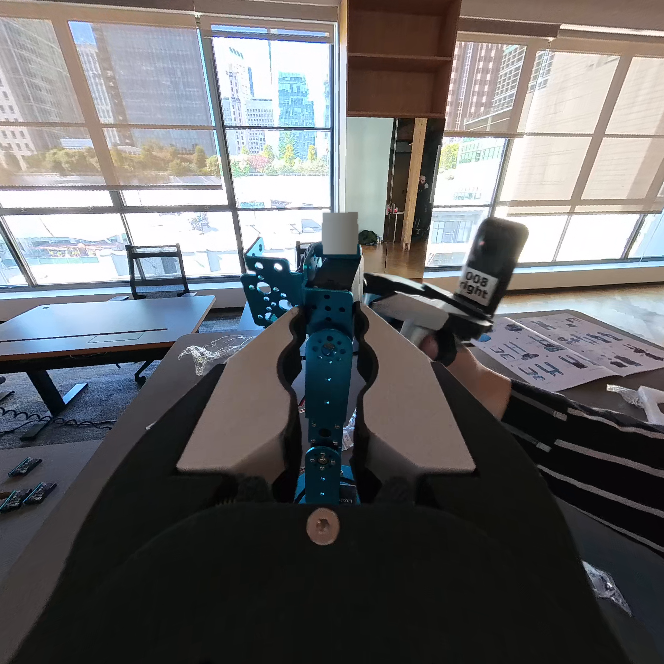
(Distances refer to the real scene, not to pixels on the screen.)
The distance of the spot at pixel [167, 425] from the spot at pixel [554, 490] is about 13.9 inches.
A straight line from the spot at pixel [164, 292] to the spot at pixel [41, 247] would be 82.1 inches long.
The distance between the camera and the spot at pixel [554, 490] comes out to 10.7 inches.
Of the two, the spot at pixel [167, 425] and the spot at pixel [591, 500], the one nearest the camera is the spot at pixel [167, 425].
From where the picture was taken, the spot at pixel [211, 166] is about 120.6 inches away.
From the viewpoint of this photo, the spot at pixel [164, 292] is 96.7 inches away.
